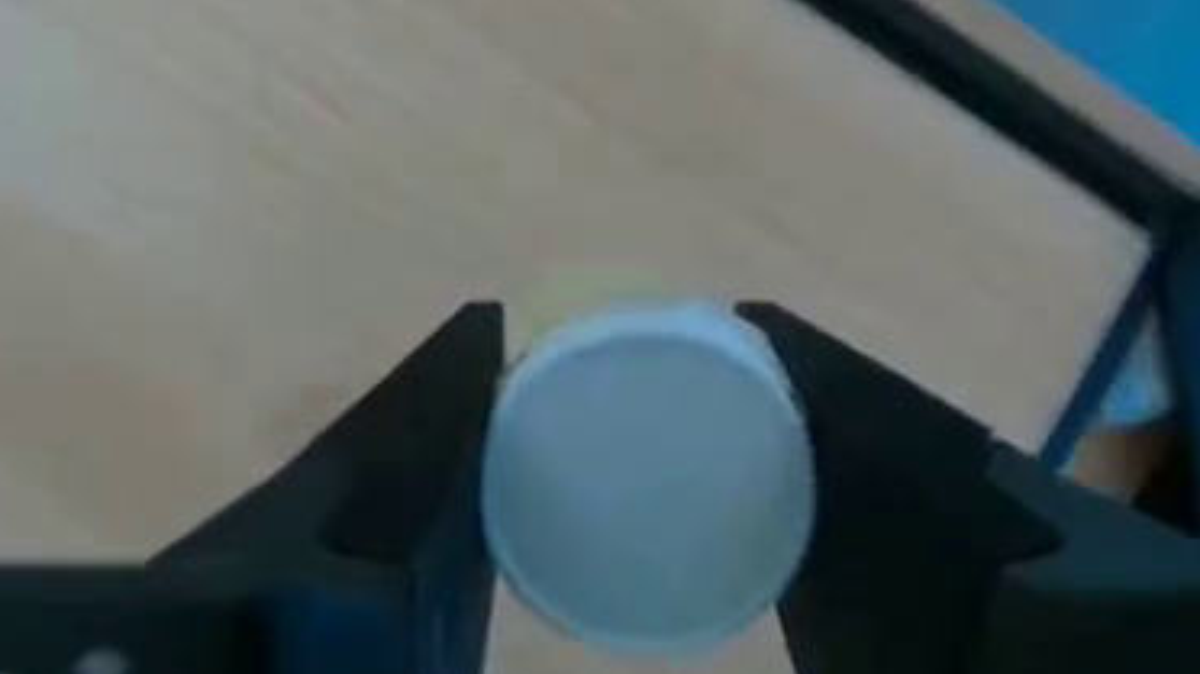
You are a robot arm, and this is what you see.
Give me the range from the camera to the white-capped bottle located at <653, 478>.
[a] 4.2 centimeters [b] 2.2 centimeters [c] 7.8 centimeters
c
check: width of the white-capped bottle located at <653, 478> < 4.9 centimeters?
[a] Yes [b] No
a
